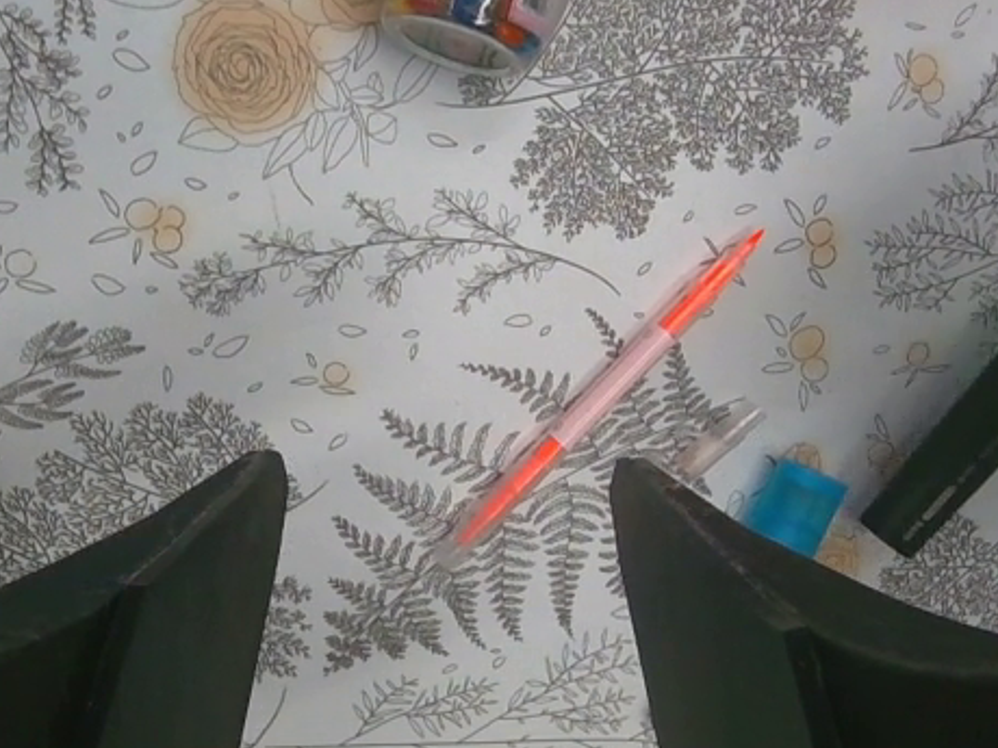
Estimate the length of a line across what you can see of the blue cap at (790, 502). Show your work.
True span ≈ 2.4 cm
Edge pixels: (761, 488), (829, 522)
Span in the image = √((829 - 761)² + (522 - 488)²) = 76 px
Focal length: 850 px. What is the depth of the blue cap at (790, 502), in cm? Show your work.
Depth = focal length · true span / span in the image = 850 · 2.4 / 76 = 26.8 cm
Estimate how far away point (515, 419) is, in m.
0.272
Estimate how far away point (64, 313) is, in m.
0.244
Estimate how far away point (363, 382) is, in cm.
26.2
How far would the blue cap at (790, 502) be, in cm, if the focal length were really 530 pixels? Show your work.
Depth = focal length · true span / span in the image = 530 · 2.4 / 76 = 16.7 cm
